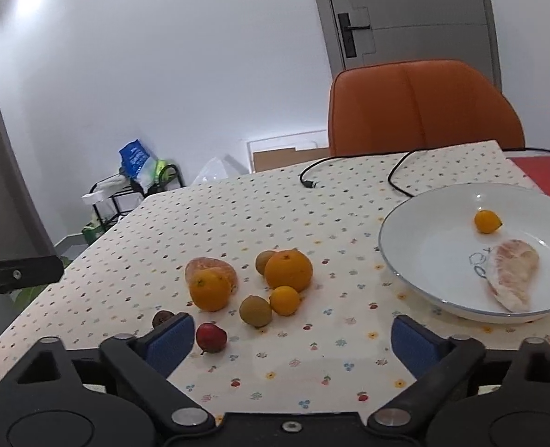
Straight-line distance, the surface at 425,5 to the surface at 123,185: 2.012 m.
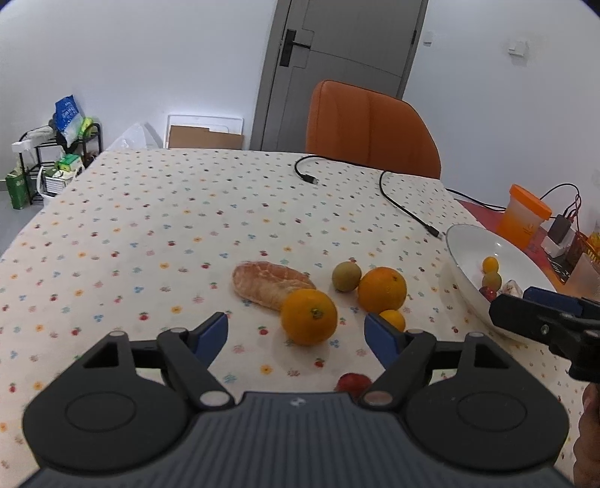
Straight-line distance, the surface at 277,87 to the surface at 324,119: 1.116 m.
